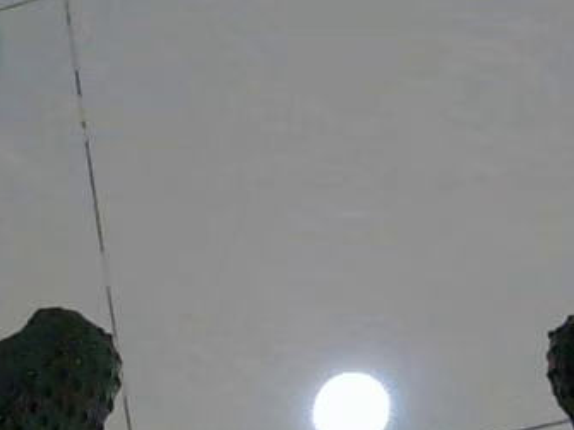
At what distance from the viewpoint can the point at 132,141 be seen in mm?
719

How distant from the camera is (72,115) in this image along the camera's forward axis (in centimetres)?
74.1

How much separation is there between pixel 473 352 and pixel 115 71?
0.463 meters

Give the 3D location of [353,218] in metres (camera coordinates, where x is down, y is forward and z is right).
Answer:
(0.004, 0.653, 0.062)

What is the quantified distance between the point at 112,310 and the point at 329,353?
212 millimetres

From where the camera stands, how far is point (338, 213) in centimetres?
65.7

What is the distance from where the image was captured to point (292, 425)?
597mm

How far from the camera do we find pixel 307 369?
24.08 inches

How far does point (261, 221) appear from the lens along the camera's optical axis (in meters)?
0.666

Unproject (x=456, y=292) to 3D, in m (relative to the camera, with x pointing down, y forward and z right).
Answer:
(0.069, 0.614, 0.150)

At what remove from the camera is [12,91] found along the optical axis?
0.765 metres

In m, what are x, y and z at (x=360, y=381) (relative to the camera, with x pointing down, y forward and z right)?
(0.146, 0.601, 0.064)

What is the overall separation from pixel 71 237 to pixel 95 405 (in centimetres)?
62.7

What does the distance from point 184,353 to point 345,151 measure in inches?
9.62

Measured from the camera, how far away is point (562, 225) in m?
0.619

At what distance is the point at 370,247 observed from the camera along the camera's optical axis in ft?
2.101

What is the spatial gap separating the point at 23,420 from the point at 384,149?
2.025 feet

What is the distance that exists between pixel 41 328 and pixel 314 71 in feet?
2.091
